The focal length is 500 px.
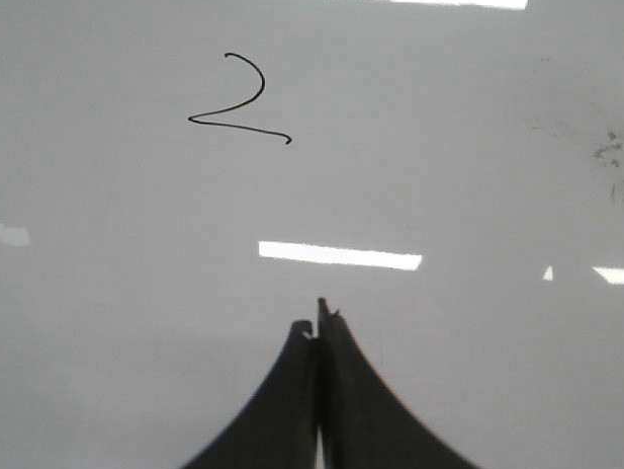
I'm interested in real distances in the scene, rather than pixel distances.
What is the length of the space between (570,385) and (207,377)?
0.860 ft

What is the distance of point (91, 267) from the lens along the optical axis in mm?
366

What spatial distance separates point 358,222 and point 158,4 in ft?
0.760

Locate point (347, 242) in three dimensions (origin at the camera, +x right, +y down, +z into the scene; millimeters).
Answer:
(27, 6, 374)

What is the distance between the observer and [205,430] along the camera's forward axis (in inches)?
14.03

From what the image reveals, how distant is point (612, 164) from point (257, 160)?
0.272 metres

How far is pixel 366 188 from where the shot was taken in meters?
0.379

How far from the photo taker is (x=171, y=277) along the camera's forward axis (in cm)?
36.7

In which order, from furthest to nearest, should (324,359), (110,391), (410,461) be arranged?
(110,391) > (324,359) > (410,461)

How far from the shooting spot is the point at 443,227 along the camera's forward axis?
377 mm

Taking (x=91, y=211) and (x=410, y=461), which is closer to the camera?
(x=410, y=461)

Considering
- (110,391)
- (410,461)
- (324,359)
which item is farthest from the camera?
(110,391)

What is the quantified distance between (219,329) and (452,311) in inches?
6.73

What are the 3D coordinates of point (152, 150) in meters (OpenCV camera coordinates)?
(-0.121, -0.064, 0.378)

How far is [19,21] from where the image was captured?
385mm

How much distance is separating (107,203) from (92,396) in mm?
138

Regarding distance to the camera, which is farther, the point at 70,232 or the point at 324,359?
the point at 70,232

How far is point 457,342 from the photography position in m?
0.369

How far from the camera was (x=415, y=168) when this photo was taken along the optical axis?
38.1 centimetres

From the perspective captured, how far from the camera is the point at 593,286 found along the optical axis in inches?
14.79

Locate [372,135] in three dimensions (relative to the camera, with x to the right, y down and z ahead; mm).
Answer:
(47, -77, 383)

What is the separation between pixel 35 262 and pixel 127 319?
0.079 m

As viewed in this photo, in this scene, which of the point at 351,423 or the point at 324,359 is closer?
the point at 351,423
